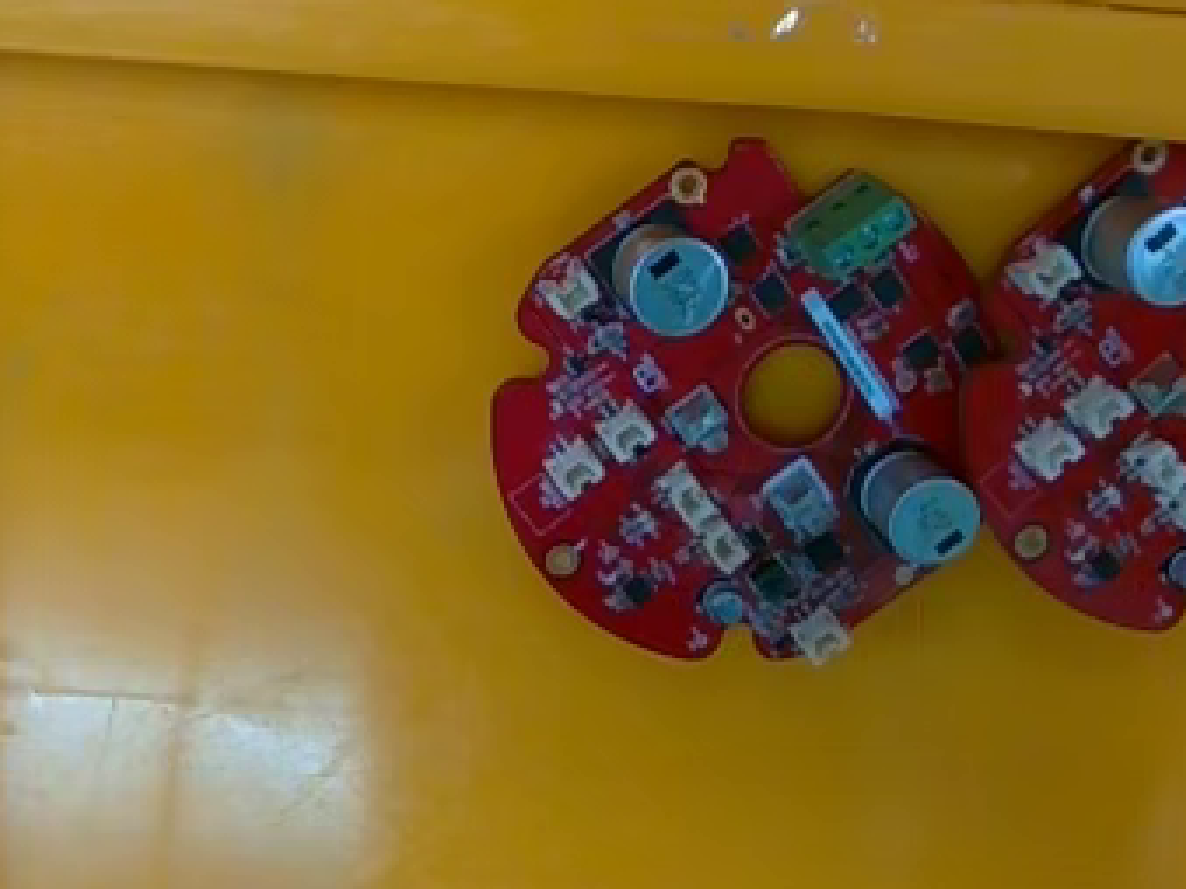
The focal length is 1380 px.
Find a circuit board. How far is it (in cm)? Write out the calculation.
Position in the image: (641, 484)
Opposite edges: (717, 642), (765, 144)
Apparent size = sqrt((765 - 717)^2 + (642 - 144)^2) = 500 px
Physical size ≈ 9.0 cm
Depth = focal length * physical size / apparent size = 1380 * 9.0 / 500 = 24.8 cm
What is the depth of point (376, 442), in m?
0.253
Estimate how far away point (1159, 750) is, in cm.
27.6
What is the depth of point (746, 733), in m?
0.275
